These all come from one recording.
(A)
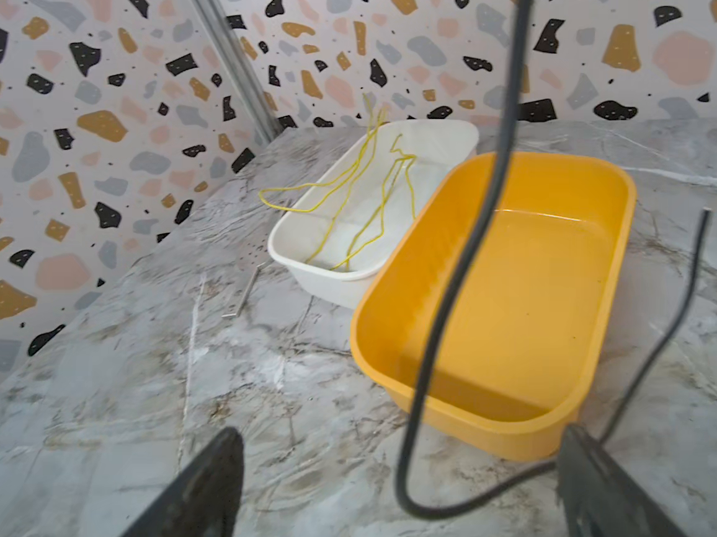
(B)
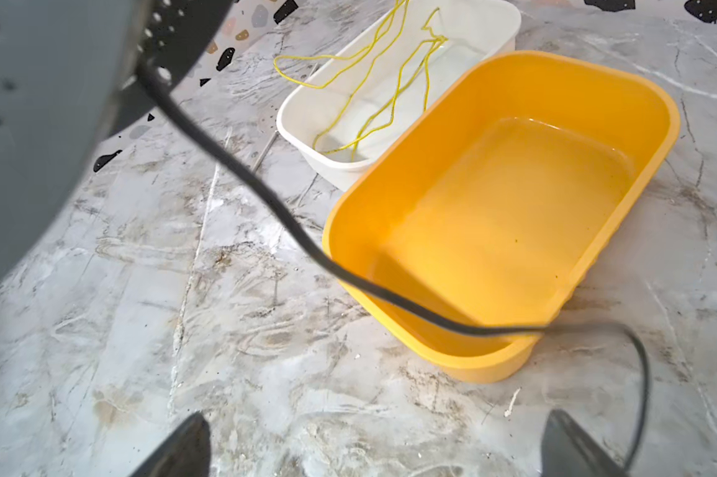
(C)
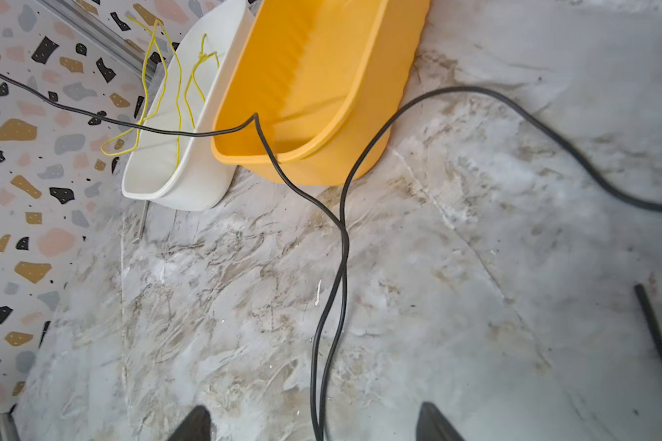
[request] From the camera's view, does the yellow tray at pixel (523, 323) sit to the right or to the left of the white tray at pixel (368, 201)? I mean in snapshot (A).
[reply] Right
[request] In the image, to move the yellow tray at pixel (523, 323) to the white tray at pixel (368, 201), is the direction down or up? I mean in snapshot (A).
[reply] Up
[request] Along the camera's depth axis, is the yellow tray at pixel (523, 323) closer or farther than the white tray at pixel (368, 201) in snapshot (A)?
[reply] Closer
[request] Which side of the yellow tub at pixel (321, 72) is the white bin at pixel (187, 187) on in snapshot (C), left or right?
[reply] Left
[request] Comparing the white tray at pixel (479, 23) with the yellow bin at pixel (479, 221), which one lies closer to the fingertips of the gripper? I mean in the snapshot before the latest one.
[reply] The yellow bin
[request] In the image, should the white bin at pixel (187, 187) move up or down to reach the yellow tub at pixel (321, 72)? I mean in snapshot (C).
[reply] Up
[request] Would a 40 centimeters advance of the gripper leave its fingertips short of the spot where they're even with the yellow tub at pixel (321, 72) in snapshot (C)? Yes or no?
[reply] No
